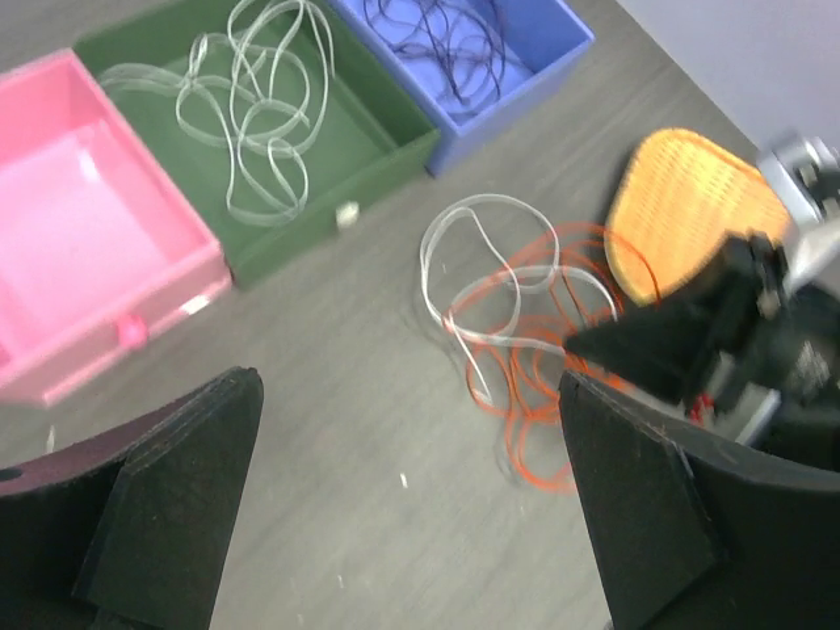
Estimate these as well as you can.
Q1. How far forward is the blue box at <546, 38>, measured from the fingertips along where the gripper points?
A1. 41.0 cm

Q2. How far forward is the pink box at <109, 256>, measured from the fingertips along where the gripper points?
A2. 19.1 cm

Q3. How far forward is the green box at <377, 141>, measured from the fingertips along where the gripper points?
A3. 32.1 cm

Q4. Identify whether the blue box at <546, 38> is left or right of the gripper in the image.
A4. right

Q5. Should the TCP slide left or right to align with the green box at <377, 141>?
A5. left

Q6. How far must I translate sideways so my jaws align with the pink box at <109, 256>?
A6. 22.1 cm left

